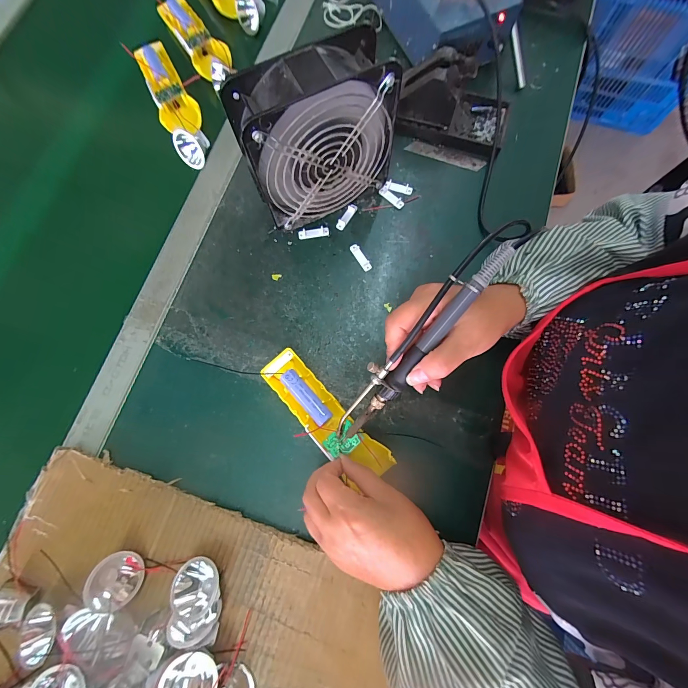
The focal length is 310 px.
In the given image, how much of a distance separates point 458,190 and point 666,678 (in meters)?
0.43

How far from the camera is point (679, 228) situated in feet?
0.79

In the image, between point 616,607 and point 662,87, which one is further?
point 662,87

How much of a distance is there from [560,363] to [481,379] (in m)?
0.10

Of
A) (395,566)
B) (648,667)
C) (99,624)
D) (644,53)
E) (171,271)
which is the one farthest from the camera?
(644,53)

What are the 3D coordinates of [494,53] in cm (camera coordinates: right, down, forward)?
(19.9, -38.5, 41.4)

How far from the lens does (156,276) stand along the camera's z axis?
37.4 cm

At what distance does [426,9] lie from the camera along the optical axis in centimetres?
38.9

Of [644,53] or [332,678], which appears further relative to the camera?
[644,53]

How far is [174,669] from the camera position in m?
0.26

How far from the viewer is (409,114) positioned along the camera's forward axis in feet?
1.30

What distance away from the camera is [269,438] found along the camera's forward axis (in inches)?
13.15

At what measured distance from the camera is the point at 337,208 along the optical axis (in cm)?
38.4

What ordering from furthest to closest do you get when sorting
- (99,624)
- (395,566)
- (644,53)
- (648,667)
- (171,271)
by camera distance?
(644,53) > (171,271) > (99,624) > (395,566) > (648,667)

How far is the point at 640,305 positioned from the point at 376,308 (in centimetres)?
22.2

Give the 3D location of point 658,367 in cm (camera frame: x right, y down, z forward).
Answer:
(18.2, 1.3, 18.2)

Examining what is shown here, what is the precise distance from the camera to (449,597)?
0.696 feet

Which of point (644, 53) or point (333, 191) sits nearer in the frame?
point (333, 191)

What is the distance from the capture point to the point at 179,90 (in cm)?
42.0

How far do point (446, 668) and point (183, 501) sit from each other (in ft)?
0.84

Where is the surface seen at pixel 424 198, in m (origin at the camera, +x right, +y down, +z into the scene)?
(0.102, -0.183, 0.395)

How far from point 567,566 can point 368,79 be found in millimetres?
377
